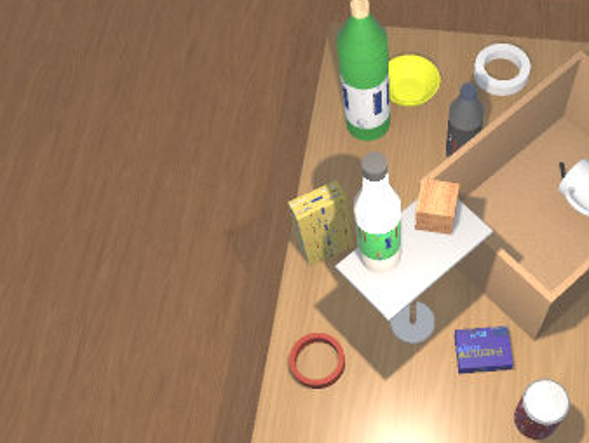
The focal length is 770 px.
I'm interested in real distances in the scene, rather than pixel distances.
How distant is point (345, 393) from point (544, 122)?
0.645 metres

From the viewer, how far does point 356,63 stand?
4.438ft

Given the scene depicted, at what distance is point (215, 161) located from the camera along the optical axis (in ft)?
8.933

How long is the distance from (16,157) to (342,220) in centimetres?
181.7

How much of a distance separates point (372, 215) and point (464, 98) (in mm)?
484

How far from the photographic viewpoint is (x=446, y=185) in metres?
1.074

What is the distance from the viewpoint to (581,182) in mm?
1355

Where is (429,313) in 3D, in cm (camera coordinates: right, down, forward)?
(24.0, 16.0, 133.9)

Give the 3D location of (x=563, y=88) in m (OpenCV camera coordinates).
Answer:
(0.498, -0.247, 1.408)

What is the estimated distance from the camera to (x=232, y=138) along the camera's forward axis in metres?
2.760

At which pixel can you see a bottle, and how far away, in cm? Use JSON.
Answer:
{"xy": [464, 119], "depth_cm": 137.1}

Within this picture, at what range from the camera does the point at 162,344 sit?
241.6cm

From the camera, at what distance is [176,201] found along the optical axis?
2.663 metres

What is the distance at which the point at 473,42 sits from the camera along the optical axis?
64.12 inches
